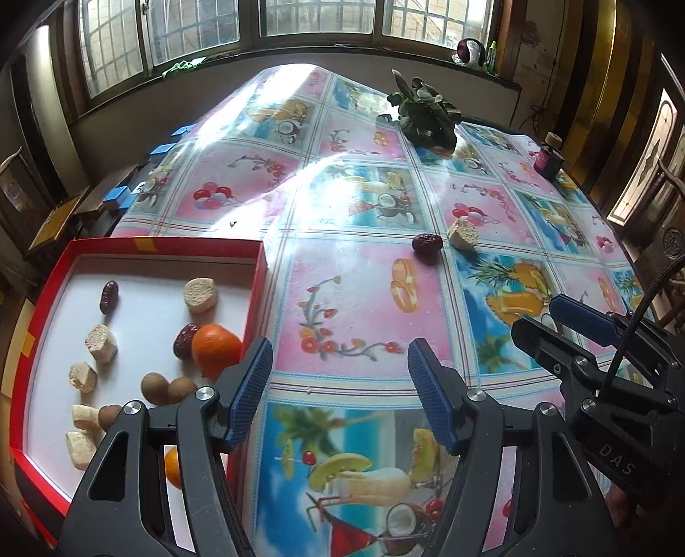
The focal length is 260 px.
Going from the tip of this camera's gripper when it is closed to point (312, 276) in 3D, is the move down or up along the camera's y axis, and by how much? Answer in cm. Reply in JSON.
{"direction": "up", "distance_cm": 3.8}

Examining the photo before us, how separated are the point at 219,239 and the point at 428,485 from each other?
0.766ft

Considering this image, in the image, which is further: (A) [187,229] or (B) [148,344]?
(A) [187,229]

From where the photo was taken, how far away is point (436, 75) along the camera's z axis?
90.4 centimetres

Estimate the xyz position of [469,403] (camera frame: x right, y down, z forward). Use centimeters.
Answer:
(4.1, 3.9, 7.0)

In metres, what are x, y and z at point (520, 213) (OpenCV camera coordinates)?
(0.246, -0.090, 0.288)

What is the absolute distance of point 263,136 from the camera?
1.035ft

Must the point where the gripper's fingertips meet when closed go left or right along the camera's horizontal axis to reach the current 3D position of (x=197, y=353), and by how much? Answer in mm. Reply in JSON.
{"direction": "left", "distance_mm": 87}

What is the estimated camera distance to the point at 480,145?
41.9cm

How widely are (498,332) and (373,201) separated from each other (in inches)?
7.25

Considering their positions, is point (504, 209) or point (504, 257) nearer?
point (504, 257)

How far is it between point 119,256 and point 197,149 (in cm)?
17.3

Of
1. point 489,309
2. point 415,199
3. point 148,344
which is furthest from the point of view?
point 415,199

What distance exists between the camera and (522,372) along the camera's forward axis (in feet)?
0.546

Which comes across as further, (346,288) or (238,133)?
(238,133)

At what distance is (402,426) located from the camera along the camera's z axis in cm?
14.8

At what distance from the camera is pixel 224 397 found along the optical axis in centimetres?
7.5

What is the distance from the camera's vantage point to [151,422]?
6.1 centimetres

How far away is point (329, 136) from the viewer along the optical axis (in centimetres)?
36.0

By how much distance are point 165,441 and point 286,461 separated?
96 millimetres

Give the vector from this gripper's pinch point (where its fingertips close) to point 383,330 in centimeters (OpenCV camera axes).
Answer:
(3.2, 0.3, 5.9)

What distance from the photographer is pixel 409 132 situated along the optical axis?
0.374 m

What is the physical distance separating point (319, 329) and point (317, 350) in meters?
0.016

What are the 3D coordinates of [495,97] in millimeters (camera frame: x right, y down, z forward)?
(815, -950, 945)

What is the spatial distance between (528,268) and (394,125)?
352 mm

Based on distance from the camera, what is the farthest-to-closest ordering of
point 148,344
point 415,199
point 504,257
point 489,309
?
point 415,199 > point 504,257 > point 489,309 > point 148,344

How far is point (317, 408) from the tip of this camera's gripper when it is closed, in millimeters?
55
